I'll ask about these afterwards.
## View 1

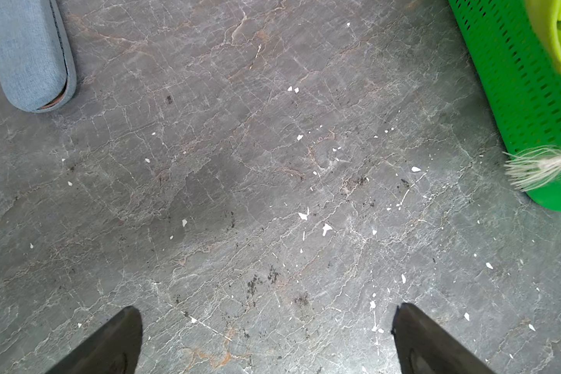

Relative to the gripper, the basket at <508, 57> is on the right.
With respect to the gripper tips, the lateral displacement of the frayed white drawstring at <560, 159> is 227mm to the right.
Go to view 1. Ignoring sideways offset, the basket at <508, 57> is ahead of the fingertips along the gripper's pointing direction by 204mm.
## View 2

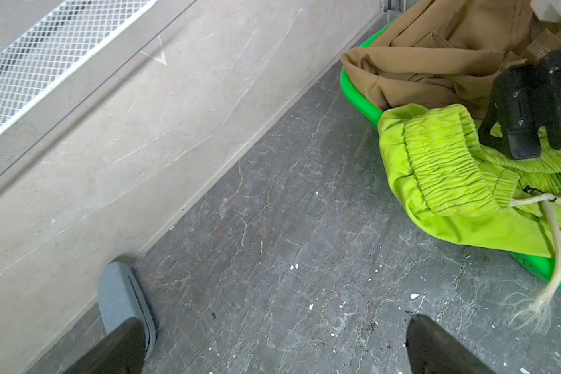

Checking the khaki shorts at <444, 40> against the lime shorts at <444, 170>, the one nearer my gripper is the lime shorts.
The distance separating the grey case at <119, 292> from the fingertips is 414mm.
